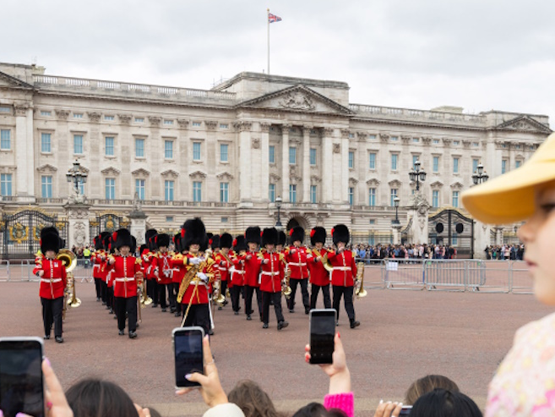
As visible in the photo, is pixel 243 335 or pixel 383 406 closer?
pixel 383 406

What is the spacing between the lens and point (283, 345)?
1017cm

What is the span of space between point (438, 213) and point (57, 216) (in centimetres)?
2506

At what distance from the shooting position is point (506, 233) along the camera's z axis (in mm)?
57223

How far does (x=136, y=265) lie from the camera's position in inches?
462

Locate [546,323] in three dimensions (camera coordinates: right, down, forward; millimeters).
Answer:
(414, 176, 986)

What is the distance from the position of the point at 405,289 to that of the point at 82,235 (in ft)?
69.6

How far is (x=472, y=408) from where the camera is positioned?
238 cm

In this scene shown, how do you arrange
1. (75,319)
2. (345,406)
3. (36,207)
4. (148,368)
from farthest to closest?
(36,207), (75,319), (148,368), (345,406)

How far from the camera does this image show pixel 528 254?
3.86ft

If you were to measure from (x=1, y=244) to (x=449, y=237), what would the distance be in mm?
27471

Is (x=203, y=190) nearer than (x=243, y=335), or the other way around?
(x=243, y=335)

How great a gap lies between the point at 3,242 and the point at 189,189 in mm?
17572

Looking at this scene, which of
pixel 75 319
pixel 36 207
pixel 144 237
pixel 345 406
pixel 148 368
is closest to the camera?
pixel 345 406

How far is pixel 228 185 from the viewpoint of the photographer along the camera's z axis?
55.7 m

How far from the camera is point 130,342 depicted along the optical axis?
10.7 metres

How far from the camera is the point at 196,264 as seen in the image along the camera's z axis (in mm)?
10432

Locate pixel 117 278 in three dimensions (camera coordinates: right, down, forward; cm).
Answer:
(-282, 124, 1159)

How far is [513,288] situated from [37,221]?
3023 centimetres

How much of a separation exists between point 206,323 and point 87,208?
26.8 meters

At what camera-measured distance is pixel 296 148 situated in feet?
186

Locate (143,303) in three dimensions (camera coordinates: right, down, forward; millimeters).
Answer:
(-2705, 1909, 13215)

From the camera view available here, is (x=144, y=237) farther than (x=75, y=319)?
Yes
